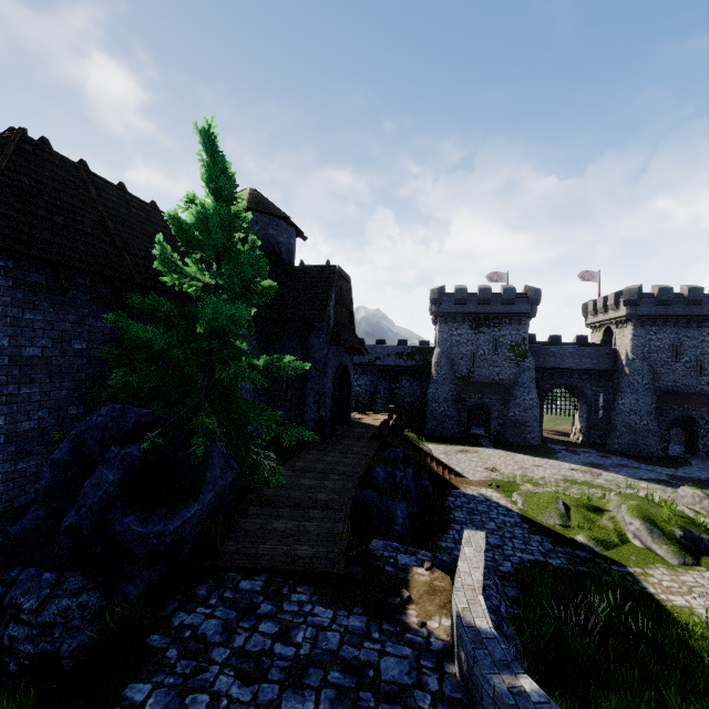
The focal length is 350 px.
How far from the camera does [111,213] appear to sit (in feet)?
31.9

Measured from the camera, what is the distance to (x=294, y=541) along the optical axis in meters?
7.93

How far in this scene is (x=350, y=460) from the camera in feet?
47.1

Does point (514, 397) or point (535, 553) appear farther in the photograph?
point (514, 397)

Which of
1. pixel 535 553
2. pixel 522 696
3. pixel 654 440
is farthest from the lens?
pixel 654 440

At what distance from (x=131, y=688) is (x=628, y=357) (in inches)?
1818

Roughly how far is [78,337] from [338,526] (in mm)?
7551

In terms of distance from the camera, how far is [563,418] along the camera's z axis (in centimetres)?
6388

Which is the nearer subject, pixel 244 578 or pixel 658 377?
pixel 244 578

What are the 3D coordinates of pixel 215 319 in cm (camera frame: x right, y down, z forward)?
(-302, -76, 770)

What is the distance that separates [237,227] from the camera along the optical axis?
8.09 m

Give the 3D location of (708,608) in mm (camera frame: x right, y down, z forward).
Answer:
(9126, 6556, 9141)

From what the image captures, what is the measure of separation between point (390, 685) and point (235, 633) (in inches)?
93.9

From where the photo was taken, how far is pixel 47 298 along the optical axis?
744 cm

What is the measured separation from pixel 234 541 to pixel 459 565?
4790 mm

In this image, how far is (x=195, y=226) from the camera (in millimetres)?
7902

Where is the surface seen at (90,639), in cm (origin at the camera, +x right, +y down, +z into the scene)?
(-397, 429, 533)

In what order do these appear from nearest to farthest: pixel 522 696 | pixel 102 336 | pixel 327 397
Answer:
pixel 522 696 → pixel 102 336 → pixel 327 397

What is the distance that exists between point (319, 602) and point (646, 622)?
827 centimetres

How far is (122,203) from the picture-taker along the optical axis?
1048 cm

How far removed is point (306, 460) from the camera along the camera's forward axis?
46.3 feet

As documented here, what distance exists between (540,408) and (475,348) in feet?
35.4

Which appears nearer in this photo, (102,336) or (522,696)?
(522,696)
